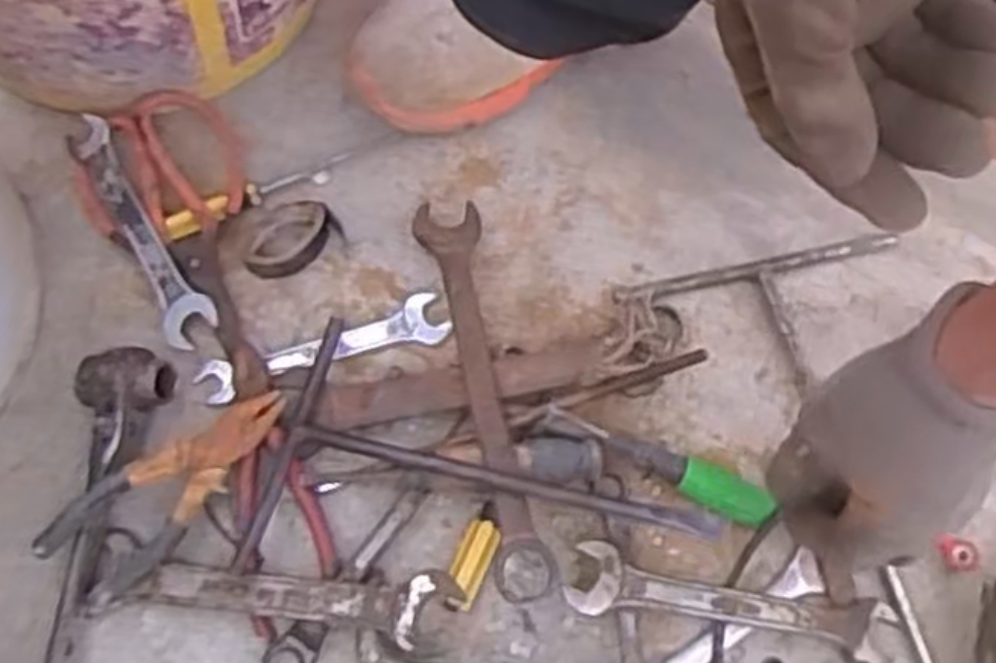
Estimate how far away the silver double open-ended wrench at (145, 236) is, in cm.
67.7
